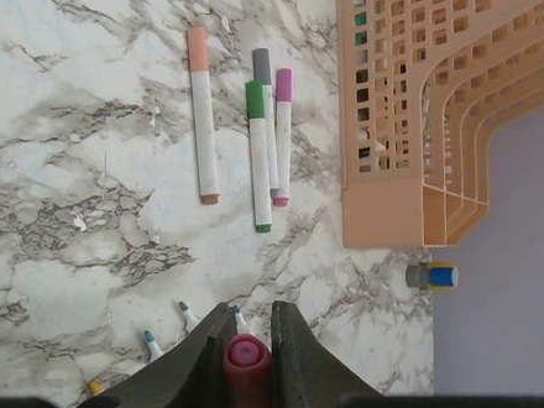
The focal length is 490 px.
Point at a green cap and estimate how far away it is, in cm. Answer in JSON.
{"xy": [254, 88], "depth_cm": 39.0}
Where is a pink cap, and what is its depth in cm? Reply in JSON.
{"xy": [249, 357], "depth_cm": 13.0}
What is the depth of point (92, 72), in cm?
27.5
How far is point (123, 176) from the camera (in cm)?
29.2
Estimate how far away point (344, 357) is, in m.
0.529
